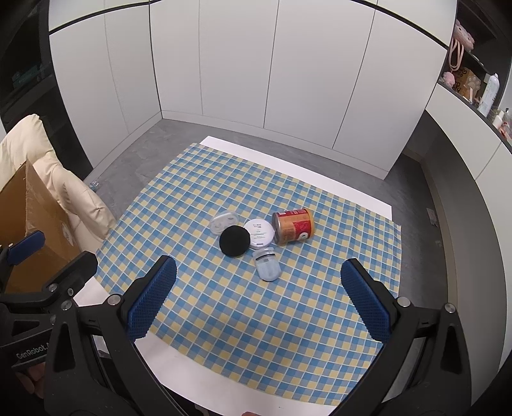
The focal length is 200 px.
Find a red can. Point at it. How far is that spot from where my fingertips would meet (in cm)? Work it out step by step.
Where the fingertips would meet: at (258, 255), depth ≈ 12.9 cm
Red can: at (292, 226), depth ≈ 31.0 cm
Ahead = object depth − fingertip depth = 31.0 − 12.9 = 18.1 cm
Right of the fingertips ≈ 5.5 cm
Down from the fingertips ≈ 0.3 cm
Straight-line distance = √(ahead² + right² + down²) = √(18.1² + 5.5² + 0.3²) = 18.9 cm
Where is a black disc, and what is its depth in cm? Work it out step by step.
Location: (235, 239)
Edges: (234, 225), (234, 257)
Size in the image = 257 − 225 = 32 px
Real size ≈ 5.3 cm
Distance = focal length × real size ÷ size in the image = 200 × 5.3 ÷ 32 = 33.1 cm
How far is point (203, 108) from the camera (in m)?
1.246
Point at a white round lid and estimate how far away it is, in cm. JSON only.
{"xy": [260, 230], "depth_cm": 33.9}
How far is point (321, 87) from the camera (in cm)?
89.3
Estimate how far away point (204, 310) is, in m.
0.261
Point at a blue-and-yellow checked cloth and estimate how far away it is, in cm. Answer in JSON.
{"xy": [292, 337], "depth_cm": 24.5}
